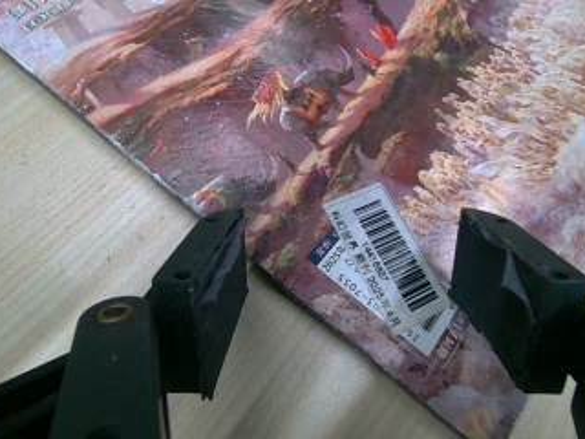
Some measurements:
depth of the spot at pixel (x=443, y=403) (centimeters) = 10
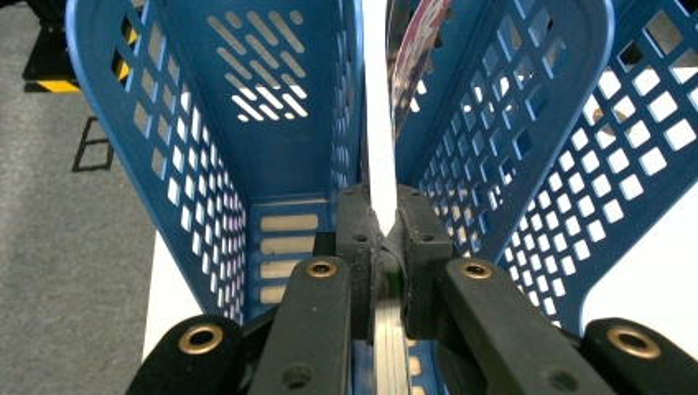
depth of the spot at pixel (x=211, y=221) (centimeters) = 23
